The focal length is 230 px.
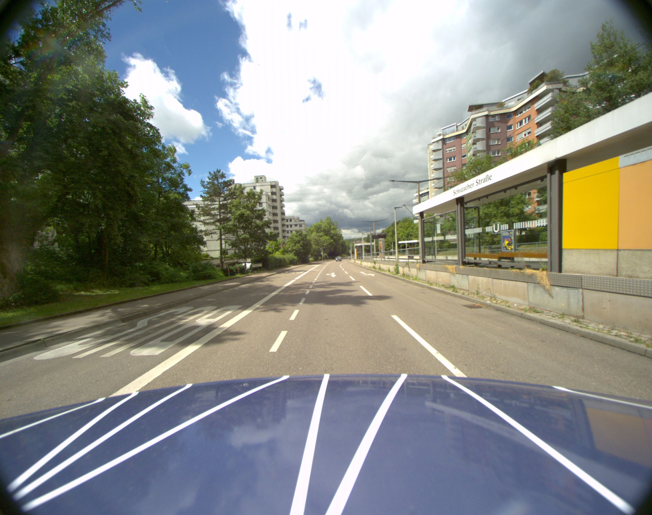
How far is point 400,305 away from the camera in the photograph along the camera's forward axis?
7.60 m

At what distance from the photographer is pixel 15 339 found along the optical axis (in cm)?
500

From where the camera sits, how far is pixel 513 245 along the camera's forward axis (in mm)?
19828

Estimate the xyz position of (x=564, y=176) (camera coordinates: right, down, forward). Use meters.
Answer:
(4.95, -1.73, 4.77)

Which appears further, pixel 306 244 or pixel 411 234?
pixel 411 234

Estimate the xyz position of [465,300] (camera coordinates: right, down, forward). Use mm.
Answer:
(4480, 1308, 7422)

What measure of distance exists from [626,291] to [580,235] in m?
1.18

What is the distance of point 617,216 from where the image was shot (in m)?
3.86

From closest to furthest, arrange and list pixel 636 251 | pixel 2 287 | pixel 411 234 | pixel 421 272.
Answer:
pixel 636 251 → pixel 2 287 → pixel 421 272 → pixel 411 234

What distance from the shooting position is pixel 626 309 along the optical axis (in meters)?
3.76

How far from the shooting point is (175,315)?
285 inches

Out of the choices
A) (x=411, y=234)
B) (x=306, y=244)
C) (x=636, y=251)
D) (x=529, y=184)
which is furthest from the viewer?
(x=411, y=234)

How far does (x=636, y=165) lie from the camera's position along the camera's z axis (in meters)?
3.60

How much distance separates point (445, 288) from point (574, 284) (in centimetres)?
515

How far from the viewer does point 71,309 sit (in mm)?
7514

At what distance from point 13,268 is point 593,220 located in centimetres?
1569

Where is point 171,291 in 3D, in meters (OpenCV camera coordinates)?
(-7.81, 1.57, 11.46)

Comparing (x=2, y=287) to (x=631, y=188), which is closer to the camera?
(x=631, y=188)

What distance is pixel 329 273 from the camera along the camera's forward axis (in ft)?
73.1

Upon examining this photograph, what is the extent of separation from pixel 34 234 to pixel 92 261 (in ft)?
27.4

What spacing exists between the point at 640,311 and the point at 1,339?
12.2 metres

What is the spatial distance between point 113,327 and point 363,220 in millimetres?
52465

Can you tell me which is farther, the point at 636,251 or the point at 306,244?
the point at 306,244
